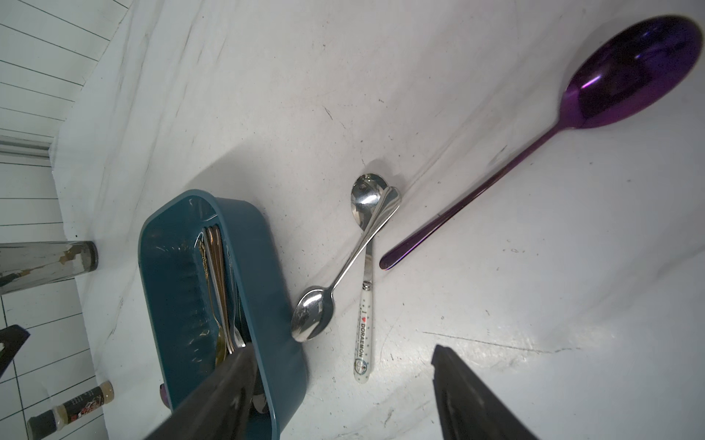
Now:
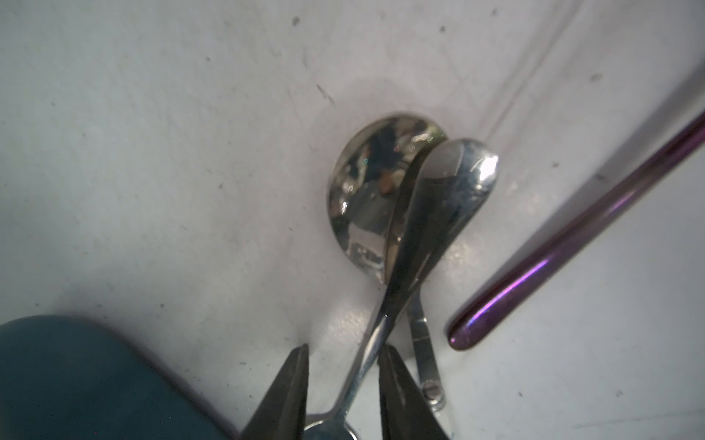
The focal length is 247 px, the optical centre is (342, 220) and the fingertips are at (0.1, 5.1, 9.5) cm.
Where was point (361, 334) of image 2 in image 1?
[350, 252]
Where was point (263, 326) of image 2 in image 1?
[316, 236]
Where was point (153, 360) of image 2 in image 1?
[271, 236]
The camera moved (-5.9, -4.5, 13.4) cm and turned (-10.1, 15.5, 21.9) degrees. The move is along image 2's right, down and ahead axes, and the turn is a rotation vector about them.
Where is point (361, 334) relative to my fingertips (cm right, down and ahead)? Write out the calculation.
In image 1: (350, 252)
Lens distortion: small
Corrected for the turn = (350, 252) rotated by (10.1, -15.5, -21.9) degrees = (287, 217)
Shift in y = 217 - 334 = -117 px
Pixels from centre = 217 - 220 = -3 px
Depth = (focal length * move down - pixels from centre * move ahead) / shift = (247 * (-4.5) - (-3) * 13.4) / (-117) = (-1111.5 - (-40.2)) / (-117) = -1071.3 / (-117) = 9.2 cm
Right of the camera ~ 0.7 cm
Down from the camera ~ 4.0 cm
Offset = (right, down, depth) - fingertips = (0.7, 4.0, 9.2) - (0.1, 5.1, 9.5) = (0.6, -1.1, -0.3) cm
Between the fingers? maybe
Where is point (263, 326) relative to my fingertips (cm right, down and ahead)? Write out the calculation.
In image 1: (316, 236)
Lens distortion: small
Corrected for the turn = (316, 236) rotated by (10.1, -15.5, -21.9) degrees = (246, 215)
Shift in y = 215 - 326 = -111 px
Pixels from centre = 215 - 220 = -5 px
Depth = (focal length * move down - pixels from centre * move ahead) / shift = (247 * (-4.5) - (-5) * 13.4) / (-111) = (-1111.5 - (-67)) / (-111) = -1044.5 / (-111) = 9.4 cm
Right of the camera ~ -3.0 cm
Down from the camera ~ 3.8 cm
Offset = (right, down, depth) - fingertips = (-3.0, 3.8, 9.4) - (0.1, 5.1, 9.5) = (-3.1, -1.3, -0.1) cm
Between the fingers? maybe
